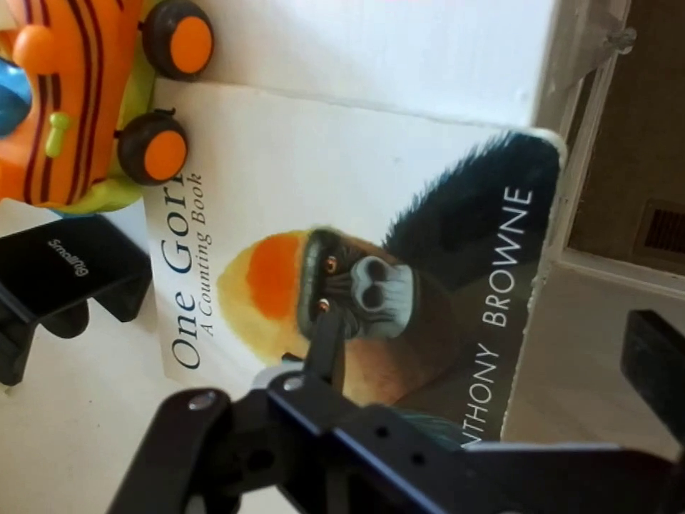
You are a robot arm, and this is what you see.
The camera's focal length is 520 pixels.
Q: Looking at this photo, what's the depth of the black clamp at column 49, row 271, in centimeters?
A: about 26.1 cm
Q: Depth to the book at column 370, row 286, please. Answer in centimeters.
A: about 21.7 cm
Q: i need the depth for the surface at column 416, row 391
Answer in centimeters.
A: about 22.5 cm
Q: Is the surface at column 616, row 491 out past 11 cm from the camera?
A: no
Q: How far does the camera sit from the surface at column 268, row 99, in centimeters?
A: about 21.0 cm
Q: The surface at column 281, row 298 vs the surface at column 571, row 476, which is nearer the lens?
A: the surface at column 571, row 476
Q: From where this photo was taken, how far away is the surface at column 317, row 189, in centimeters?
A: about 21.3 cm
